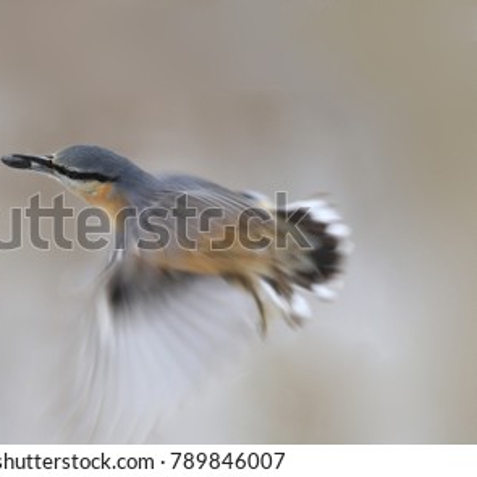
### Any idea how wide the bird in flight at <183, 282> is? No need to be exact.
Around 12 cm

